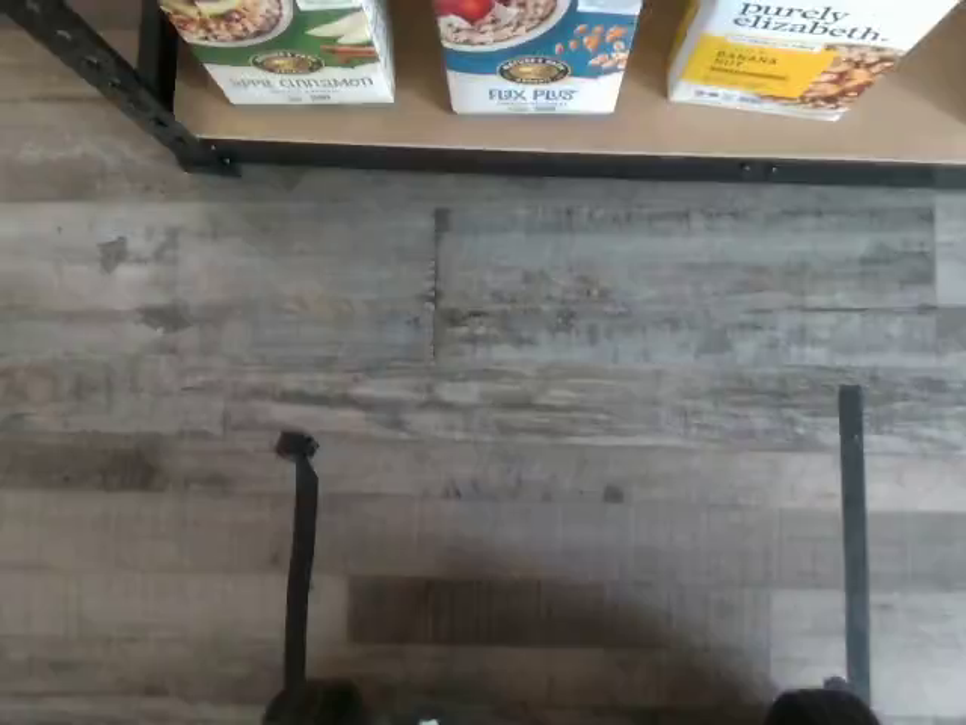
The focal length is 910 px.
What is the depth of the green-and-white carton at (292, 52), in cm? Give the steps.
Real size ≈ 13.2 cm
Edges: (193, 52), (390, 52)
Size in pixels = 390 - 193 = 197 px
Distance = focal length * real size / size in pixels = 910 * 13.2 / 197 = 61.0 cm
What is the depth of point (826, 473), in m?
0.764
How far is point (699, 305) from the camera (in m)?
0.775
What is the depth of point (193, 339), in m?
0.791
